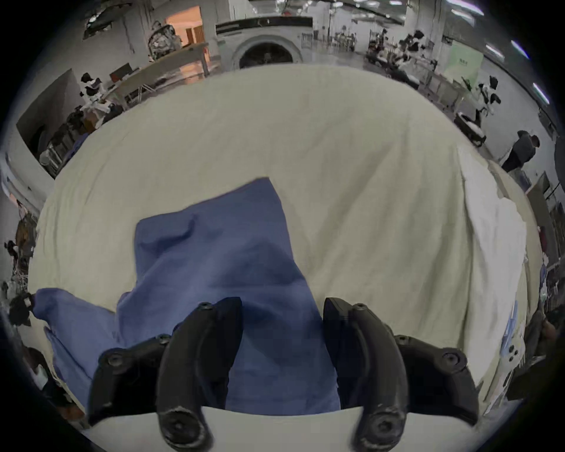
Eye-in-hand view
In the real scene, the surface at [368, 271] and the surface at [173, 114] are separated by 44.9 cm, point to point.
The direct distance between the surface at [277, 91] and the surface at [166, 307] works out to 40.5 cm.
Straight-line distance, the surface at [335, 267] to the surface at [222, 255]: 11.5 cm.
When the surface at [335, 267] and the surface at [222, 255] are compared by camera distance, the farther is the surface at [222, 255].
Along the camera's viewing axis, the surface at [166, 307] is 14.8 cm out.
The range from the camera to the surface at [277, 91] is 26.8 cm.
